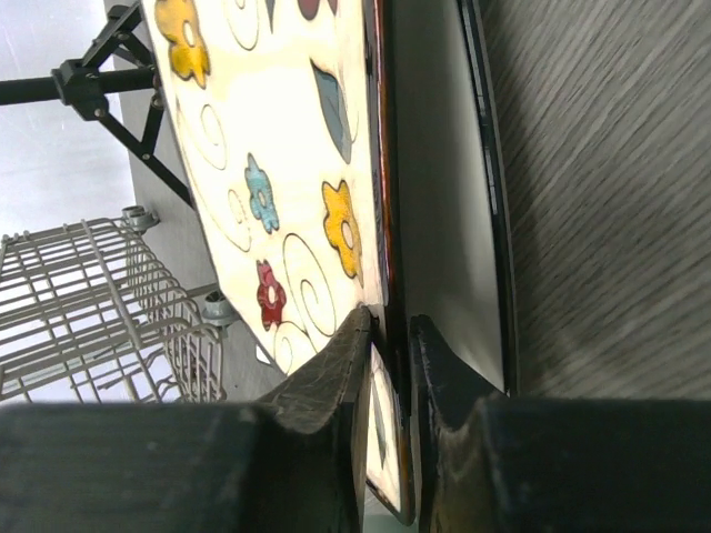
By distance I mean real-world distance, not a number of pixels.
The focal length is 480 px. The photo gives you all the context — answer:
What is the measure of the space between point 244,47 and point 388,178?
0.09 metres

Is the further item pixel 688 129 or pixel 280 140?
pixel 280 140

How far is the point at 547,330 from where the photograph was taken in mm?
135

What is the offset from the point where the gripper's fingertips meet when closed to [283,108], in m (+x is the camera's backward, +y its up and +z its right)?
(-0.017, 0.071, -0.035)

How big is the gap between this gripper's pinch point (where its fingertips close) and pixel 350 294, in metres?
0.02

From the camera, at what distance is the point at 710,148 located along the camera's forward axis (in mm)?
87

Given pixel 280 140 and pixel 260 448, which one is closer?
pixel 260 448

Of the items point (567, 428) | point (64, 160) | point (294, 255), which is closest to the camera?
point (567, 428)

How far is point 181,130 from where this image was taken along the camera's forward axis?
0.858 feet

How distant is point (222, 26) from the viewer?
0.18m

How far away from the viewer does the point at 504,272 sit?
0.13m

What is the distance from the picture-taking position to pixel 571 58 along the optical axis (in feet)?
0.35

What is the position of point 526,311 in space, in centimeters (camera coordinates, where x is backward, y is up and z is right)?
(-14.1, -1.4, 5.2)

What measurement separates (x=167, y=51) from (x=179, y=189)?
0.538ft

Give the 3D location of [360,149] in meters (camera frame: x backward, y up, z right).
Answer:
(-0.130, 0.031, 0.002)

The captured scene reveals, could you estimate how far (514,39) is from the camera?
0.12m

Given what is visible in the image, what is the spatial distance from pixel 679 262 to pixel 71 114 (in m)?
0.68

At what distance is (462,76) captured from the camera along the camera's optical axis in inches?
4.71

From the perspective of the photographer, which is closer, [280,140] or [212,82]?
[280,140]

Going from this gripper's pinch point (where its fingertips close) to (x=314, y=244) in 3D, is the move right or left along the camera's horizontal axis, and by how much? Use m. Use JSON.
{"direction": "left", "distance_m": 0.026}

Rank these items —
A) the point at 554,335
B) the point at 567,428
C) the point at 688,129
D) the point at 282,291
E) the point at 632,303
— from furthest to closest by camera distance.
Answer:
the point at 282,291, the point at 554,335, the point at 632,303, the point at 688,129, the point at 567,428

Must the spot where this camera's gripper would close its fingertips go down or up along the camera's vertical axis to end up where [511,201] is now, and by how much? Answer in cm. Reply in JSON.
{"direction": "up", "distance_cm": 3.6}

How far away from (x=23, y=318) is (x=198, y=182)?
0.719 ft

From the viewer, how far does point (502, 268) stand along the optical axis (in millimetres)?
127

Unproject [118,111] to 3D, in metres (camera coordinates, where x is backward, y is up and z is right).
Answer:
(-0.606, 0.187, -0.284)

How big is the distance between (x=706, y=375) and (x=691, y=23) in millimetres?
73
